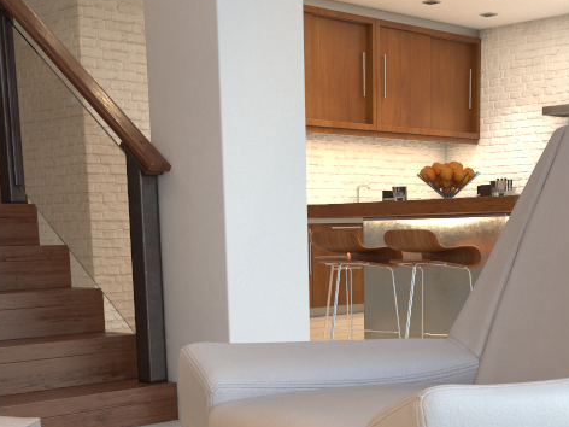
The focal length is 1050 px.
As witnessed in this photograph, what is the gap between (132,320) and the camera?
4.51 meters

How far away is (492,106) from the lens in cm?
1162

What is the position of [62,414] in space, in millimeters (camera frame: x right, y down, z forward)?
(-856, 757, 3996)

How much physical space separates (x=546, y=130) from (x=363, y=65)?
2081 millimetres

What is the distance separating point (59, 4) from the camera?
9025 millimetres

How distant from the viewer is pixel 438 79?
37.2ft

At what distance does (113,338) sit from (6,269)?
610 mm

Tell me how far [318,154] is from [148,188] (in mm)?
6336

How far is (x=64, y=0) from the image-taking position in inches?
353

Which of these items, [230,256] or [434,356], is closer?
[434,356]

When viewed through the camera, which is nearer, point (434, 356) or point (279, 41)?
point (434, 356)

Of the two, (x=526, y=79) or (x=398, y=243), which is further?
(x=526, y=79)

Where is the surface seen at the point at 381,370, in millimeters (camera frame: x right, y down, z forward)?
(219, 349, 2364)

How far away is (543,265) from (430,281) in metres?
3.77

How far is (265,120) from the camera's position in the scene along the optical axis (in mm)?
4313

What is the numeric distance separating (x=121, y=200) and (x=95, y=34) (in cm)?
468

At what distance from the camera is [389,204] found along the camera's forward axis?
5769 mm

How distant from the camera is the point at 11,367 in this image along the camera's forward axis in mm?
4141

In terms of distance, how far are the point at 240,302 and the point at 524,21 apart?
7936mm

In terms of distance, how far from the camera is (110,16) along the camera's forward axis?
9.05 m

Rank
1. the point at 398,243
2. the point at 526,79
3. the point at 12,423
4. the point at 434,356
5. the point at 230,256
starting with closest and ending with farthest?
the point at 12,423 < the point at 434,356 < the point at 230,256 < the point at 398,243 < the point at 526,79

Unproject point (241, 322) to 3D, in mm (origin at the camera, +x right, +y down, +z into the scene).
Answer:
(-170, 426, 4186)

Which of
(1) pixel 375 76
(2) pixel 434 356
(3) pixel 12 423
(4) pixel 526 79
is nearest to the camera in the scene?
(3) pixel 12 423
